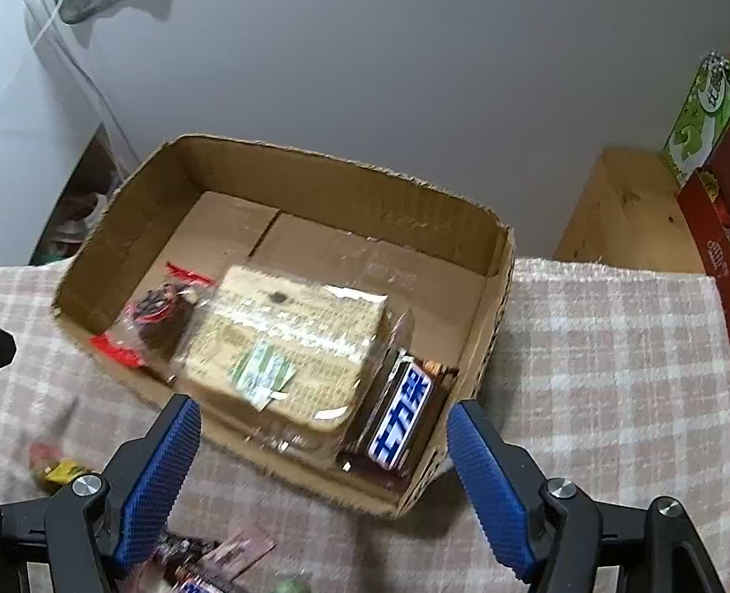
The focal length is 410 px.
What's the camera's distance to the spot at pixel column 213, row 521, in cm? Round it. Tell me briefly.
The camera sees the spot at pixel column 213, row 521 at a depth of 21cm.
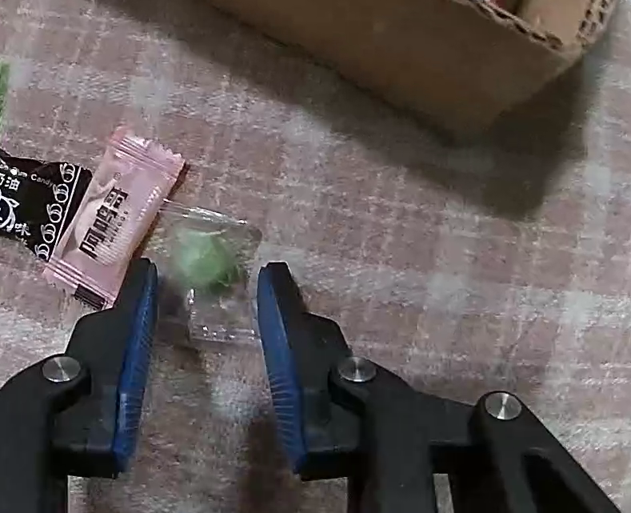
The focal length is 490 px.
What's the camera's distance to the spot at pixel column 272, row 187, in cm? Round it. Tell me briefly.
The camera sees the spot at pixel column 272, row 187 at a depth of 13cm.
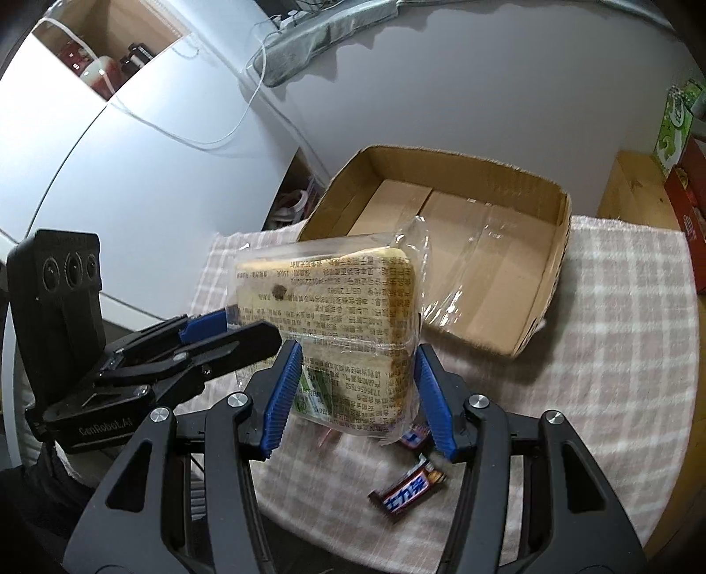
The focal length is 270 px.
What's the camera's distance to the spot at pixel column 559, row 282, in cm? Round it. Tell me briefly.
The camera sees the spot at pixel column 559, row 282 at a depth of 21cm.
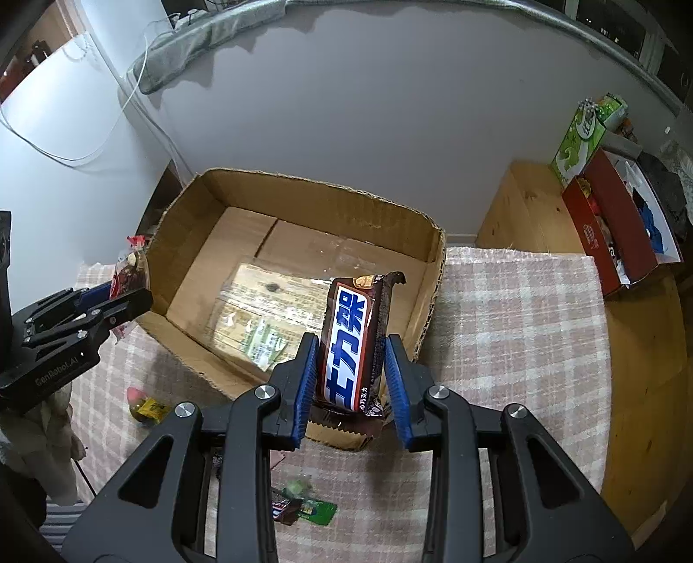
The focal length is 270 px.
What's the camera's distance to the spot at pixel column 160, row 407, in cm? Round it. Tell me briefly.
The camera sees the spot at pixel column 160, row 407 at a depth of 20cm.
